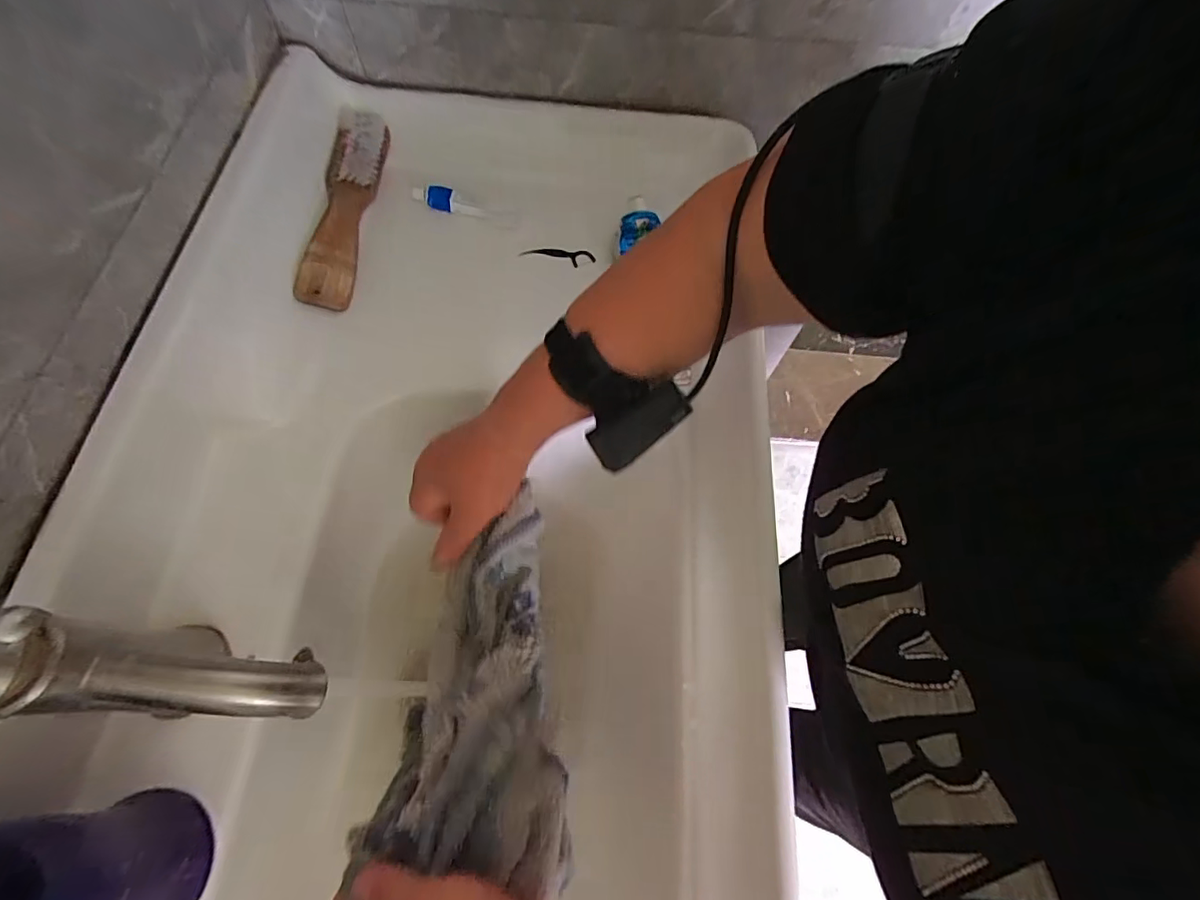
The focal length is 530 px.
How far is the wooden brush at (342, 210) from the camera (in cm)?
48.9
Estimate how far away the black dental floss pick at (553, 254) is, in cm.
52.2
